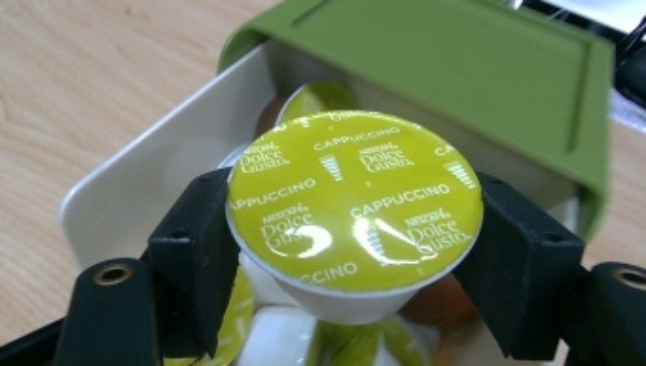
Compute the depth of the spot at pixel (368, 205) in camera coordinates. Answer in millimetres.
About 78 mm
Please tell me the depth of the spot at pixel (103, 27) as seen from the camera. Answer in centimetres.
About 35.9 cm
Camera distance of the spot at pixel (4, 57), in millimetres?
About 309 mm
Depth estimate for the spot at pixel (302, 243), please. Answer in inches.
About 2.9 in
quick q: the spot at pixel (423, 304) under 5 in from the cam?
Nope
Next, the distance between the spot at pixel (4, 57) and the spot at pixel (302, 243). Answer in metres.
About 0.358 m
